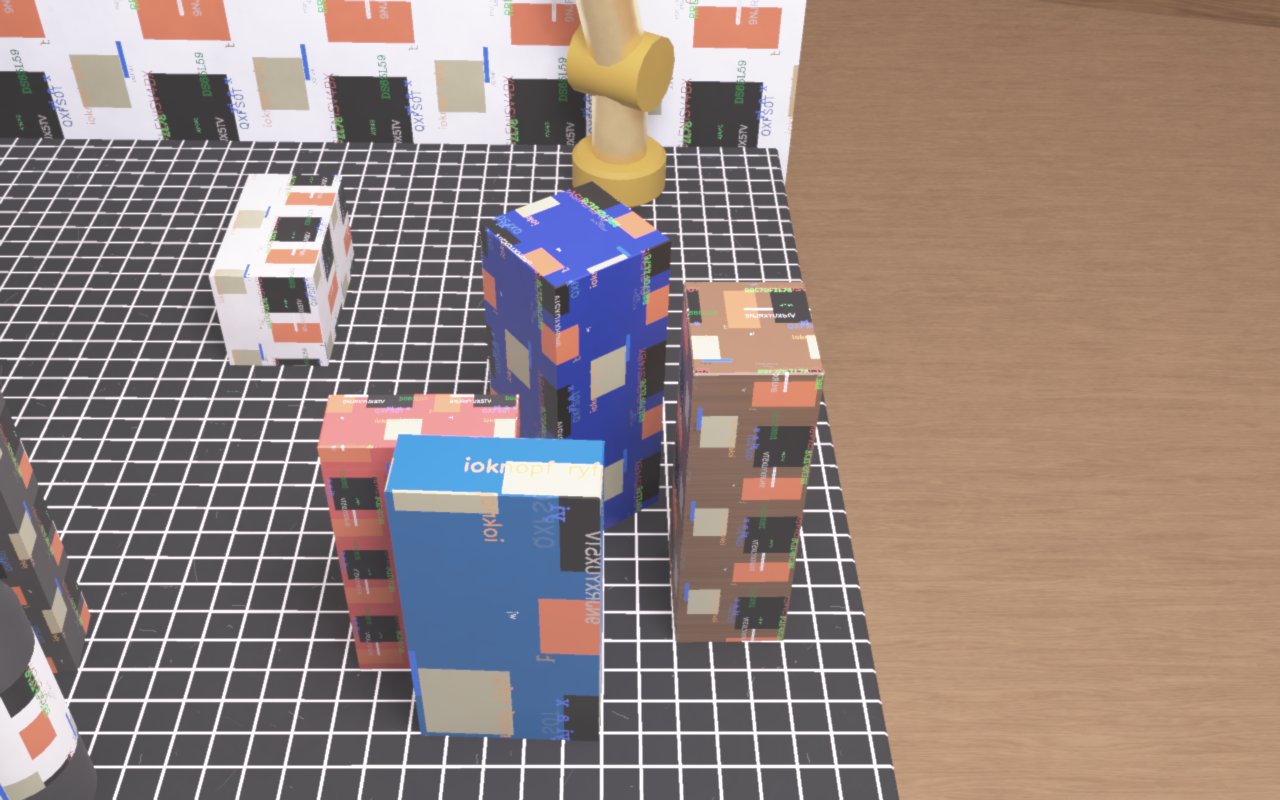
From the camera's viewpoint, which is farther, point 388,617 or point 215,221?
point 215,221

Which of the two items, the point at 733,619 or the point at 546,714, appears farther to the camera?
the point at 733,619

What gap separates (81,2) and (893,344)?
1683 millimetres

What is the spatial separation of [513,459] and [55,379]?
1.577 feet

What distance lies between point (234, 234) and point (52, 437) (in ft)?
0.605

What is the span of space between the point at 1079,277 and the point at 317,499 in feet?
6.985

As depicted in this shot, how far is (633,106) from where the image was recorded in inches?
40.95

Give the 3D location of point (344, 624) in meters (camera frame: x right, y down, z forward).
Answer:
(-0.173, 0.132, 0.762)

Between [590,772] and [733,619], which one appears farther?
[733,619]

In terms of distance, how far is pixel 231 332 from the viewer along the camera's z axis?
0.914m

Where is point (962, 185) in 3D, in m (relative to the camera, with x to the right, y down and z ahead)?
(0.717, -0.477, 2.885)

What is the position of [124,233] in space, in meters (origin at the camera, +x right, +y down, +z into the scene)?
(-0.419, -0.135, 1.055)

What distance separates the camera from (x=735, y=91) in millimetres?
1144

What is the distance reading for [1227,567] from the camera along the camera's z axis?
6.735ft

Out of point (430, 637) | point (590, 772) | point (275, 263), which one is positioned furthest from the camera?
point (275, 263)

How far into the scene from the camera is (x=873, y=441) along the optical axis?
2.252 meters

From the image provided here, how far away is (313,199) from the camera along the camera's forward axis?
0.954 metres

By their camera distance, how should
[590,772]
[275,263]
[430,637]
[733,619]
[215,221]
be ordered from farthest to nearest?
1. [215,221]
2. [275,263]
3. [733,619]
4. [590,772]
5. [430,637]

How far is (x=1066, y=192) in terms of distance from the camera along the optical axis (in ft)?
9.429

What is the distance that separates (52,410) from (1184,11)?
11.275ft

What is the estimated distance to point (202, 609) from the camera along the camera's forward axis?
2.518ft

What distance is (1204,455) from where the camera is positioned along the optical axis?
7.368ft

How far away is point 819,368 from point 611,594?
0.230 meters
